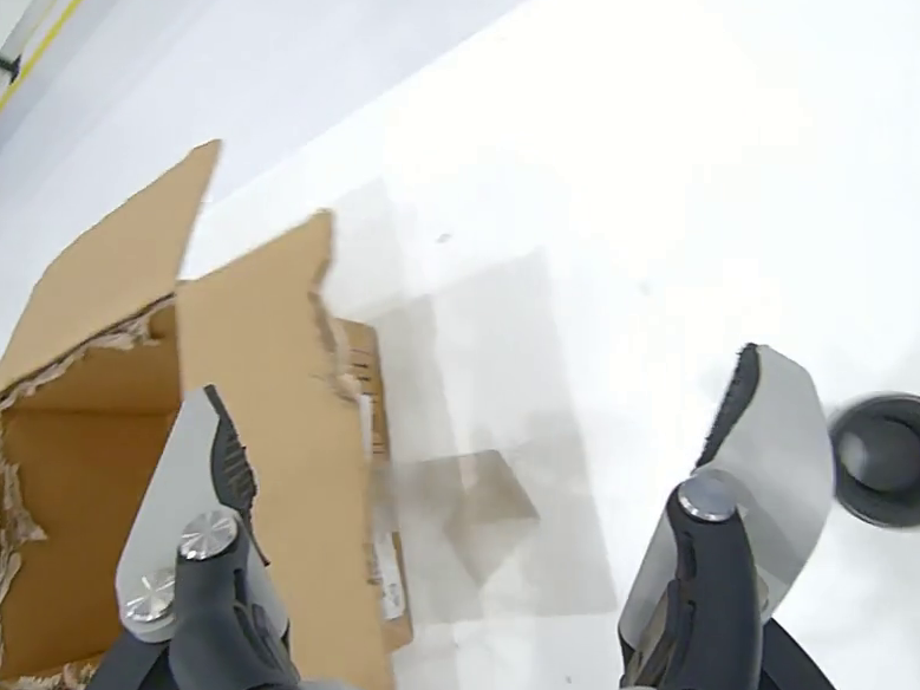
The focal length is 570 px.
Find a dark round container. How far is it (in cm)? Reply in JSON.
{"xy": [898, 460], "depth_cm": 21.2}
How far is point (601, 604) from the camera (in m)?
0.331
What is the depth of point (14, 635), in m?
0.427
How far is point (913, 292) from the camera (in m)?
0.266
